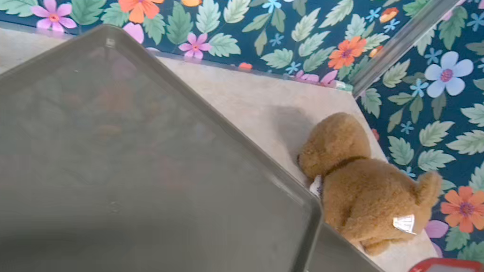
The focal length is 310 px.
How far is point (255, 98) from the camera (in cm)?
63.0
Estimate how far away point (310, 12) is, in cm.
61.7
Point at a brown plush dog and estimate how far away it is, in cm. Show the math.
Pixel: (366, 192)
Edge pixels: (302, 146), (423, 227)
Span in pixels = sqrt((423 - 302)^2 + (227 - 146)^2) = 146 px
Real span: about 21.8 cm
Depth = focal length * real span / span in pixels = 310 * 21.8 / 146 = 46.3 cm
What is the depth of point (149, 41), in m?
0.570
